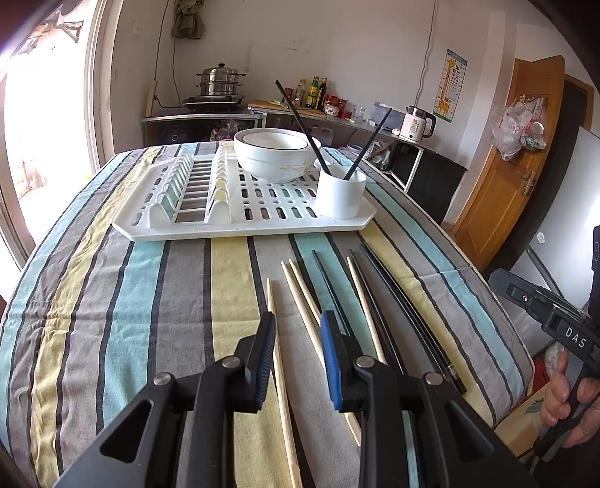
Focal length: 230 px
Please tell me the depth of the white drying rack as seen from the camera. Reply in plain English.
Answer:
That's 323 millimeters.
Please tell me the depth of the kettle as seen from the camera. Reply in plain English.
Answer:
That's 1089 millimeters.
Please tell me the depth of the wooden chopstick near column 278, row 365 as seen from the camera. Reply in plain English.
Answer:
That's 168 millimeters.
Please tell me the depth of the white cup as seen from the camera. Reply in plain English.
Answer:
That's 306 millimeters.
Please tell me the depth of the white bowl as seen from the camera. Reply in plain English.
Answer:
That's 321 millimeters.
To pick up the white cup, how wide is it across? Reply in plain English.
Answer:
64 millimeters or so.
